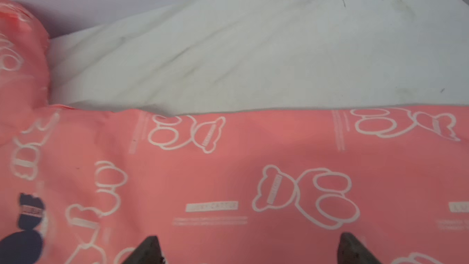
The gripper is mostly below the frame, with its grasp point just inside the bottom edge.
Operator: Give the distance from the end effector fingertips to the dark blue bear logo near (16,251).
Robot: Around 19.8 centimetres.
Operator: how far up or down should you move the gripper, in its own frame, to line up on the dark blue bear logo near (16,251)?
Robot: Down 7.6 centimetres.
